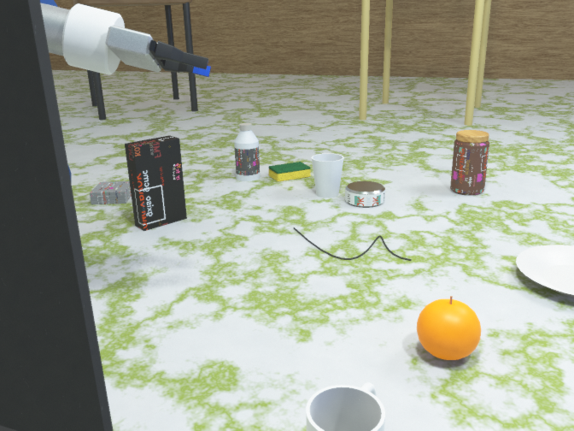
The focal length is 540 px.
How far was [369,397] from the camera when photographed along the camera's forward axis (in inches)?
18.81

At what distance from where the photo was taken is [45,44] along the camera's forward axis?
282 mm

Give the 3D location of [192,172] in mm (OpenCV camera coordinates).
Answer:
(-249, -114, 1434)

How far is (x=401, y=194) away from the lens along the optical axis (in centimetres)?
122.4

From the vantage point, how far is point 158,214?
1.064 m

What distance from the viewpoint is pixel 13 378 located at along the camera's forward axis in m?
0.379

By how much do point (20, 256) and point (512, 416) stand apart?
0.489 m

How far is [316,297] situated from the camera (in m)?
0.797

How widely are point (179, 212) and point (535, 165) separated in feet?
3.044

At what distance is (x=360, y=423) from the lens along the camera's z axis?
1.623 ft

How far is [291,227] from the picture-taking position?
1.052 meters

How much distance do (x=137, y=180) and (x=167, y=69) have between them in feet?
1.171

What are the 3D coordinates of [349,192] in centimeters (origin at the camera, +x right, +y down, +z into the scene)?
(13.3, -4.8, 115.3)

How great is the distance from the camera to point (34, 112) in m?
0.291

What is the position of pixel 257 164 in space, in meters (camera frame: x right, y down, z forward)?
(-0.073, -0.126, 1.346)

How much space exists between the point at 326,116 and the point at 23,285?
1.865 meters

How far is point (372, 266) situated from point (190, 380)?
0.380 m
